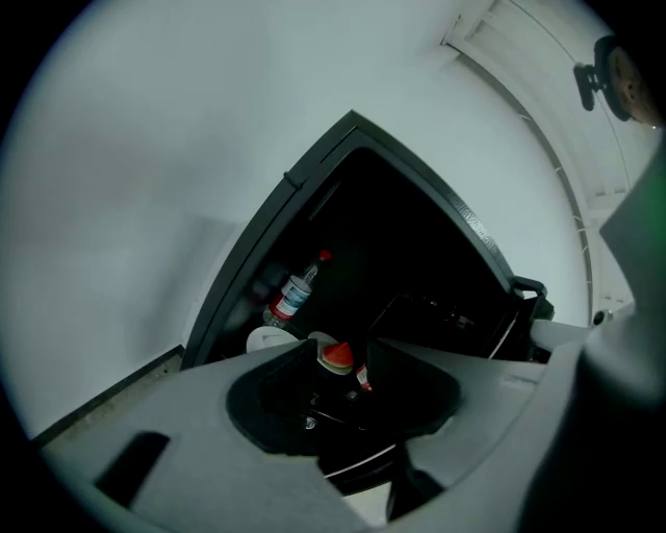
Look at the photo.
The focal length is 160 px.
Point 293,155 vs point 365,148: how much deeper into the scene is the first? I need it in cm. Answer in a sentence.
Along the viewing axis, point 293,155 lies beyond point 365,148 by 34.2 centimeters.
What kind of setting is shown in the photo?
It shows a dark, open container or compartment against a plain white wall.
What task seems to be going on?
The gripper seems to be reaching into a dark container to pick up or place an item.
Of the two, point 223,168 and point 216,243, which one is farther back? Answer in a sentence.
Comparing point 216,243 and point 223,168, the more distant object is point 216,243.
depth from camera for the watermelon slice at 336,356
I need it in cm. Answer in a sentence.
Seen from the camera, the watermelon slice at 336,356 lies at a depth of 34.1 centimeters.
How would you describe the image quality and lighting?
Fisheye view, with a very dark container interior
